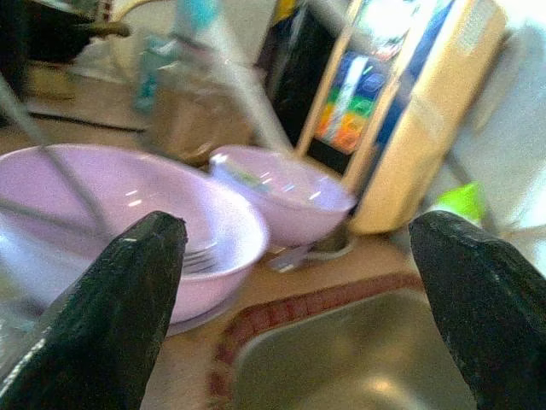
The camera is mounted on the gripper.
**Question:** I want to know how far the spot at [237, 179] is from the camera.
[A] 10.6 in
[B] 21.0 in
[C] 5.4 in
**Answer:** A

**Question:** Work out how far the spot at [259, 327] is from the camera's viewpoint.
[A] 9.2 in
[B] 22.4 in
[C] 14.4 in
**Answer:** A

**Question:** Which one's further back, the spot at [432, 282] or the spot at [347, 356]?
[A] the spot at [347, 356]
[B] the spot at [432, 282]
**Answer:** A

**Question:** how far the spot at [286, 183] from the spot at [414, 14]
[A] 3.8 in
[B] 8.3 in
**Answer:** B

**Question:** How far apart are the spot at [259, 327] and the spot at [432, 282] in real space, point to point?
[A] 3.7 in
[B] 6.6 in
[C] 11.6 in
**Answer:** B

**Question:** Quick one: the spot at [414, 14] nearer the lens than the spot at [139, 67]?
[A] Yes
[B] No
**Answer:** A

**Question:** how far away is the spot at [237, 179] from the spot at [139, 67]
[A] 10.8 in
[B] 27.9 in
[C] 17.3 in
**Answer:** C

